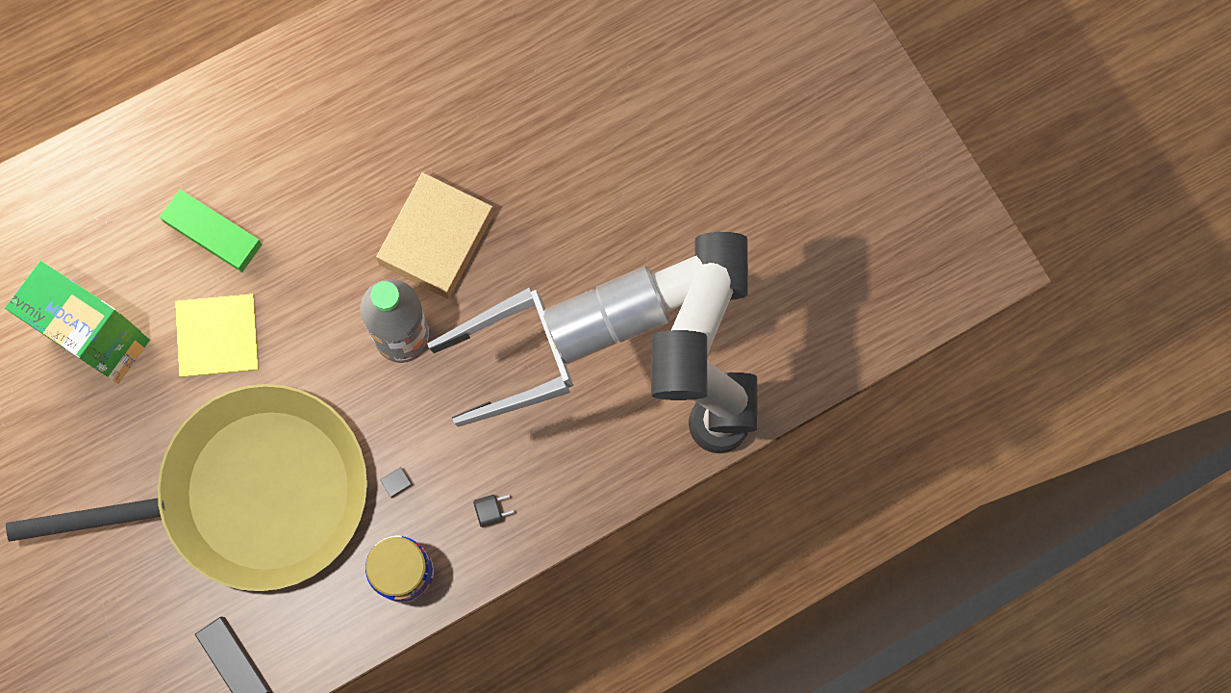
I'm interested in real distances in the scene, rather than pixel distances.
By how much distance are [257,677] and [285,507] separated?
0.198 meters

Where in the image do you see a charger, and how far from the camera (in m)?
[489, 510], 1.856 m

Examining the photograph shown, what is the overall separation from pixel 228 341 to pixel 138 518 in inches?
9.25

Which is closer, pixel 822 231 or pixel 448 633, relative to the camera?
pixel 822 231

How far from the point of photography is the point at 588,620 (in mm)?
2658

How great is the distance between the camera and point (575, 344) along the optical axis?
162.3 centimetres

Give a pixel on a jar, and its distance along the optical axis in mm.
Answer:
(399, 569), 1749 mm

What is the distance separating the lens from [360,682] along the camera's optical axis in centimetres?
262.0

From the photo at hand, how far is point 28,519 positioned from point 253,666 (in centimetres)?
30.4

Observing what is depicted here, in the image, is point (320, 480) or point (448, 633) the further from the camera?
point (448, 633)

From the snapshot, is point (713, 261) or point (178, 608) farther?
point (178, 608)

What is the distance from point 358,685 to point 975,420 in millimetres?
1152

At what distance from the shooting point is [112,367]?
183.3cm

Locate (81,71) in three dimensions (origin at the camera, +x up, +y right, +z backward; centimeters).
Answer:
(49.0, -95.3, -281.3)

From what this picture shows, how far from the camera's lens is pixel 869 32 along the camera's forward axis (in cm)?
201.9

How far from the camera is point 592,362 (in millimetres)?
1916

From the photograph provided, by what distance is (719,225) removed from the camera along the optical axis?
6.423ft

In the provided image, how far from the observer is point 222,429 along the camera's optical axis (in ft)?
6.151

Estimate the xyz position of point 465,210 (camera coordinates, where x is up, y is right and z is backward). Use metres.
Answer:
(0.164, -0.181, -1.905)
